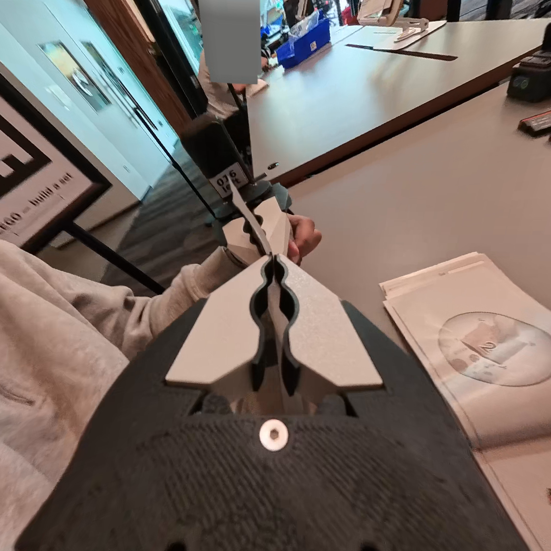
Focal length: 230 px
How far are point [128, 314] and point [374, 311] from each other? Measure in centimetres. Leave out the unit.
37.5

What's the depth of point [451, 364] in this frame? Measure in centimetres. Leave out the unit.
22.8

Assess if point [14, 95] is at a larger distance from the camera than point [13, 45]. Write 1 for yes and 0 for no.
0

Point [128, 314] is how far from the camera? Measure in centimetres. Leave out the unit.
37.2

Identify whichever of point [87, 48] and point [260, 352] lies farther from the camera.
point [87, 48]

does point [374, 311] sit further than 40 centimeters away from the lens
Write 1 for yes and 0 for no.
0

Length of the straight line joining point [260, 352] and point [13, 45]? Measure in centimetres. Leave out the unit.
474.5

